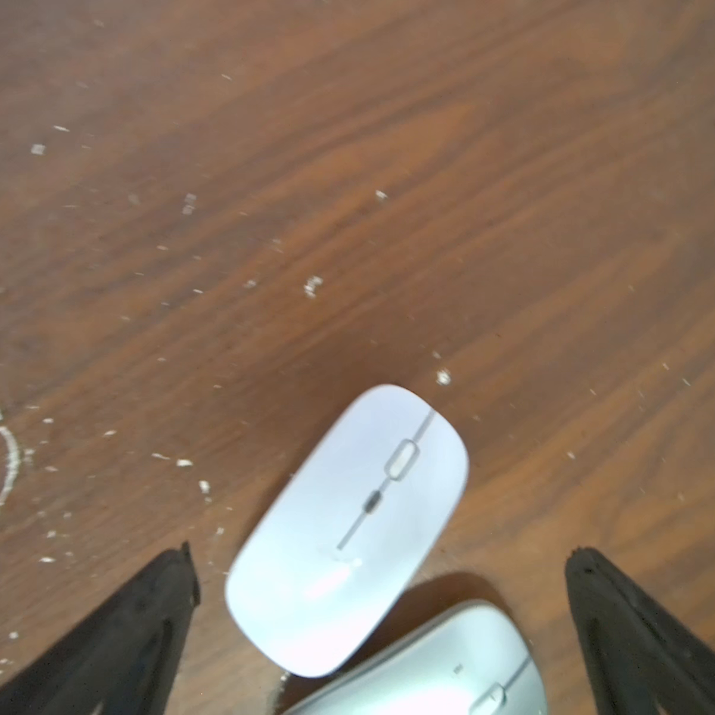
Seen from the camera, the white mouse @ (344,525) lies at a depth of 6.1 in.
The horizontal and vertical correction to target the silver mouse @ (443,662) is 1.0 in to the right and 3.0 in down.
With the gripper as reference, the white mouse @ (344,525) sits to the left.
The approach-axis offset between the TCP and the silver mouse @ (443,662) is 0.9 in.
